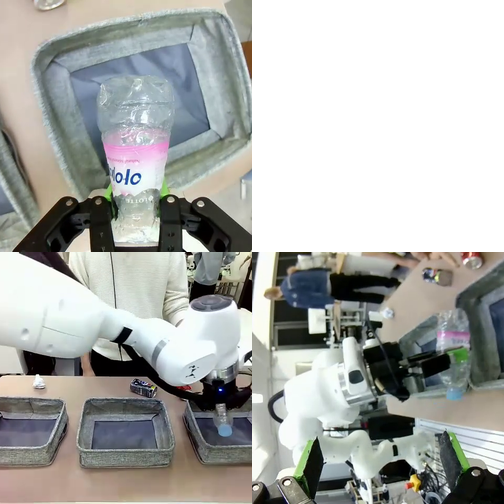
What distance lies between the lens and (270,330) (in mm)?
5859

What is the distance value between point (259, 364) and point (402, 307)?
4976mm

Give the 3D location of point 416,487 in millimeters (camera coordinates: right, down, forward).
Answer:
(221, 607, 1126)

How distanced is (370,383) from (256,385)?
493.2 centimetres

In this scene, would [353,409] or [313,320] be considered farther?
[313,320]

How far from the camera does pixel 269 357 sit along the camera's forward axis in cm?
587.0

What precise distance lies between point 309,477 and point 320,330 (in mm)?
5574

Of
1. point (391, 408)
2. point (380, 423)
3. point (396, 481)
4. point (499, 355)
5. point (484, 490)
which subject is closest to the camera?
point (484, 490)

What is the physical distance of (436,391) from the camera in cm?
62.4

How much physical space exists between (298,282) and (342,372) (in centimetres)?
249.7

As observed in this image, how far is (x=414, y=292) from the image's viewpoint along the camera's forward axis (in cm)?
84.6

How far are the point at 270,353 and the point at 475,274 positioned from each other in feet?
20.81

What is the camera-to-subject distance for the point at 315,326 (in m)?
5.26

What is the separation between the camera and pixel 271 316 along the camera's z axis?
5878 mm

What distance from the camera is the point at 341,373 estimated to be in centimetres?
37.3

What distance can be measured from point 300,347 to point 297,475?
657.0 centimetres

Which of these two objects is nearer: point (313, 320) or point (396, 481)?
point (396, 481)

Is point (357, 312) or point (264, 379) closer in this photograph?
point (357, 312)

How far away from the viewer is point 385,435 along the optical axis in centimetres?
216.5

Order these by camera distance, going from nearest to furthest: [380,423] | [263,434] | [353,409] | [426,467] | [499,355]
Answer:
[353,409] < [499,355] < [426,467] < [380,423] < [263,434]

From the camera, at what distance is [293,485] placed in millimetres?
94

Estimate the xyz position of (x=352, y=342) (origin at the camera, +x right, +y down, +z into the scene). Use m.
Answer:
(-0.040, -0.057, 0.350)

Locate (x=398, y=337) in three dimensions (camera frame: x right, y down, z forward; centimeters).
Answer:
(9.7, -19.5, 105.8)
